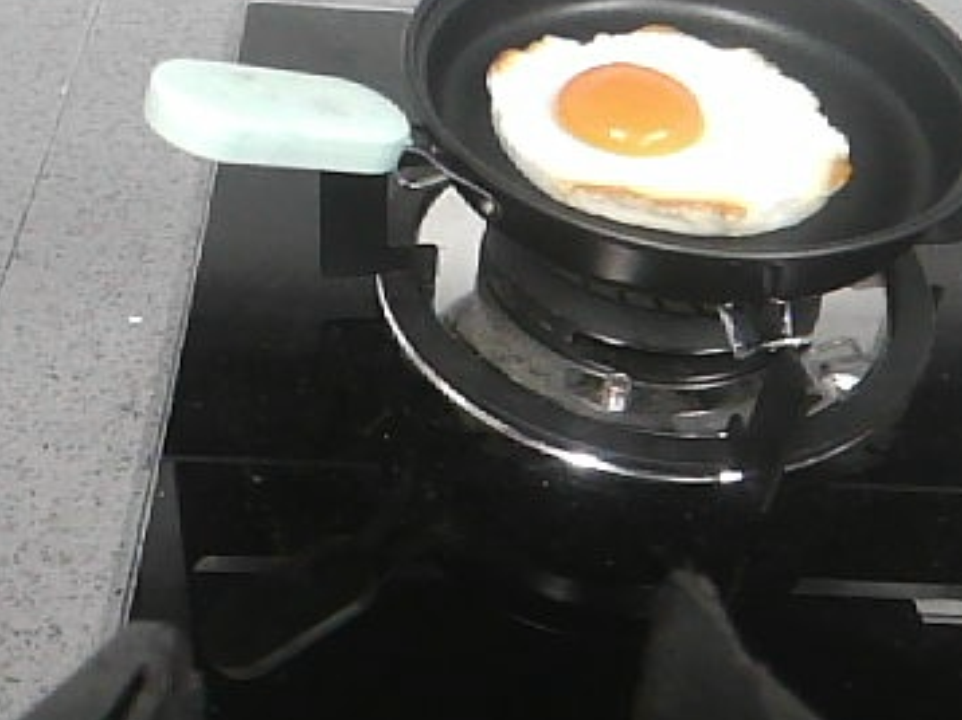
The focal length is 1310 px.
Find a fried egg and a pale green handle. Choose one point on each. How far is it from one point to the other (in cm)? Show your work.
Fried egg: pixel (662, 130), depth ≈ 36.8 cm
Pale green handle: pixel (256, 116), depth ≈ 29.7 cm
Difference in the image plane ≈ 10.4 cm
Depth difference = 36.8 - 29.7 = 7.1 cm
Distance = √(difference in the image plane² + depth difference²) = √(10.4² + 7.1²) = 12.6 cm
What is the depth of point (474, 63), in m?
0.396
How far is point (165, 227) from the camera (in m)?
0.451
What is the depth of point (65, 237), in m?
0.442
